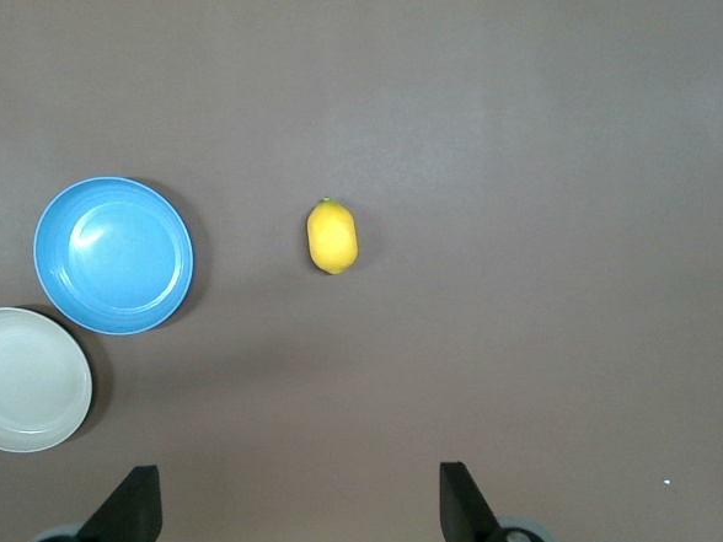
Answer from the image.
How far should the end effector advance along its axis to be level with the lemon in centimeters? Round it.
41 cm.
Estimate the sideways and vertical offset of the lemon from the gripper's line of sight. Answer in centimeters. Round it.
Right: 1 cm, then up: 10 cm.
